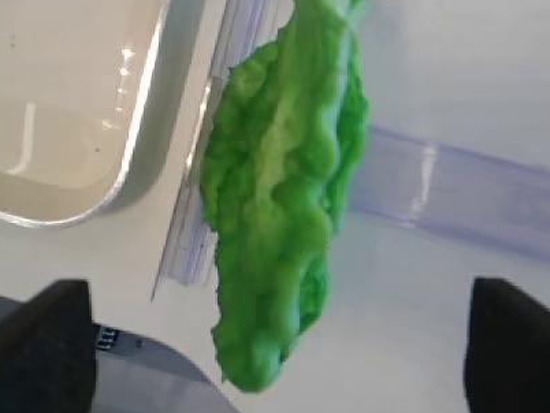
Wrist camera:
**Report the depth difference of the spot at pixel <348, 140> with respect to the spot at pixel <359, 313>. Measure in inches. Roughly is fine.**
-4in

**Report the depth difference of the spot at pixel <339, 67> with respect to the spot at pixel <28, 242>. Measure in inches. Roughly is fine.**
-5in

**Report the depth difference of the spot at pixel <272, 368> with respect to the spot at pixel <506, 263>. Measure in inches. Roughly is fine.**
-4in

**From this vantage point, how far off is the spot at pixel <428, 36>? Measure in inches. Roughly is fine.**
10in

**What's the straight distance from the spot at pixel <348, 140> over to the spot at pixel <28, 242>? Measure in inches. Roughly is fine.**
7in

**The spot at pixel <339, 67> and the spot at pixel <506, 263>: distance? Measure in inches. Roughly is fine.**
6in

